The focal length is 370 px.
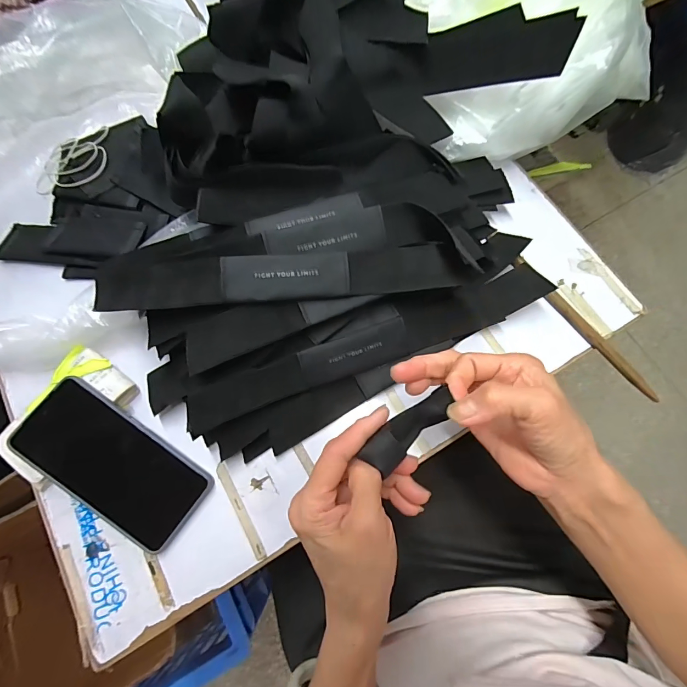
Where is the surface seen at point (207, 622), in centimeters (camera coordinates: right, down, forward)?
(-24.7, 50.6, 66.3)

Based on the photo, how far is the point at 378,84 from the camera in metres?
0.358

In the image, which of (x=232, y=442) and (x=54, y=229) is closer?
(x=232, y=442)

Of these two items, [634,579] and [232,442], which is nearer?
[634,579]

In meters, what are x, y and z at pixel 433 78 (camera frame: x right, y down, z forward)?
(0.086, -0.254, 0.350)

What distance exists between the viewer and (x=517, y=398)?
0.706ft

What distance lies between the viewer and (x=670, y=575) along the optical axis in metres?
0.222

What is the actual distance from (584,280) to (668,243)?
1.256 metres

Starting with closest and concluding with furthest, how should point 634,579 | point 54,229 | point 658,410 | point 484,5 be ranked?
1. point 634,579
2. point 484,5
3. point 54,229
4. point 658,410

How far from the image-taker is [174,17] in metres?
0.362

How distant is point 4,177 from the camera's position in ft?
1.404

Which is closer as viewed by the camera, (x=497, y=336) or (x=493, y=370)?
(x=493, y=370)

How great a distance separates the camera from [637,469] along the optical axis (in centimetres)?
101.5

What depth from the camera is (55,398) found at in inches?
12.79

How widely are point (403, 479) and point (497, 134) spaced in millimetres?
346

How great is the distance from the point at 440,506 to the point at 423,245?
28.6 centimetres

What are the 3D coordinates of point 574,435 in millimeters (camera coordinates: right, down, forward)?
(139, 55, 219)

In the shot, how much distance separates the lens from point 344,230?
316 mm

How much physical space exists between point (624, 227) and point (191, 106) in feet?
4.546

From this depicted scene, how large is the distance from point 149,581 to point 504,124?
53.8 centimetres

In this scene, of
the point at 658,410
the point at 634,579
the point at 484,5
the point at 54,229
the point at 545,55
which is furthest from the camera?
the point at 658,410

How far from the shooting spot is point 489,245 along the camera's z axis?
15.38 inches

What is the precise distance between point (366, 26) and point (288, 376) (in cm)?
33.2
